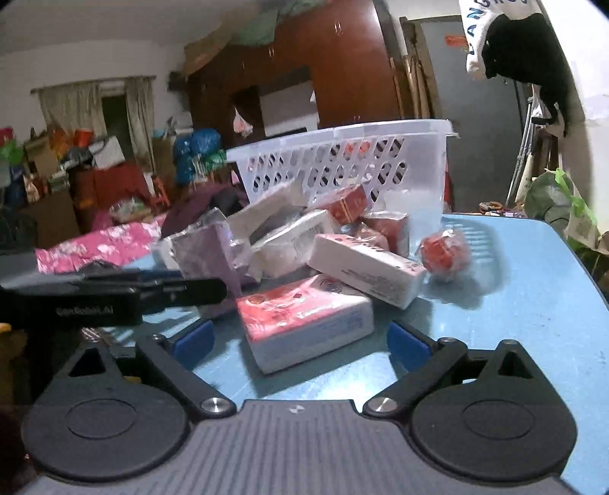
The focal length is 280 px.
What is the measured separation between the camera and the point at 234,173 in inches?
126.84

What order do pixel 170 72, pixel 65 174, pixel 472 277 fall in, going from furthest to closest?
pixel 170 72 → pixel 65 174 → pixel 472 277

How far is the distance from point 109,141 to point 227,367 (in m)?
3.51

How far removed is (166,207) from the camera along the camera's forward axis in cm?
336.6

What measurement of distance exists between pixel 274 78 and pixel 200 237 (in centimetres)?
300.4

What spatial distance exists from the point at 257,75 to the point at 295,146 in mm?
2994

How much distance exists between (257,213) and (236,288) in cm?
7.8

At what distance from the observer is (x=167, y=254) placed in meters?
0.28

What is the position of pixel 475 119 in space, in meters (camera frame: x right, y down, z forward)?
(1.544, -1.184, 1.955)

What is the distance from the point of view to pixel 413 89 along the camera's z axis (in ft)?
7.13

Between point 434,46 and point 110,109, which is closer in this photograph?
point 434,46

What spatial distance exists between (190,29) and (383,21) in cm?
278.6

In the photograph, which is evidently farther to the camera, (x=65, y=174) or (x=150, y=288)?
(x=65, y=174)

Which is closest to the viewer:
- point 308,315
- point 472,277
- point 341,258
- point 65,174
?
point 308,315

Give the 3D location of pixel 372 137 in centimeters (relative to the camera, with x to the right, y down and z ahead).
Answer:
(6.5, -10.5, 23.6)

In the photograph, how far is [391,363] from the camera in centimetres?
14.0

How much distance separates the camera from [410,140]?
0.23 m

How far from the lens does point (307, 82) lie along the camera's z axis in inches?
111.31

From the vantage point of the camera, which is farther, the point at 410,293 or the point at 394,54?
the point at 394,54

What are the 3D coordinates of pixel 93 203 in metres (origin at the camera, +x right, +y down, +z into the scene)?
(-2.206, -0.530, 2.395)

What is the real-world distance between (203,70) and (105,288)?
3860mm

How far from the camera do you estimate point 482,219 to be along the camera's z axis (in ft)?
1.11

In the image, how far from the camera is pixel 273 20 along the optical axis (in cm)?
219.4
